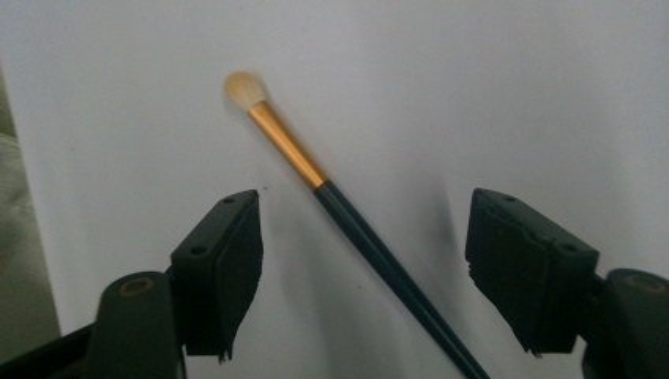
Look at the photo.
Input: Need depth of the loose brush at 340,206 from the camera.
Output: 114 millimetres.
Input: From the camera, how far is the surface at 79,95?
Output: 125 millimetres.
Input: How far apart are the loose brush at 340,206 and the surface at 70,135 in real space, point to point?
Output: 103 millimetres.
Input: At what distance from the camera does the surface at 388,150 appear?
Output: 118 millimetres.
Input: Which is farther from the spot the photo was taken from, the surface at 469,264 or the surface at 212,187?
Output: The surface at 212,187.
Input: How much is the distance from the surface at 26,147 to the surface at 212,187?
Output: 73 millimetres.
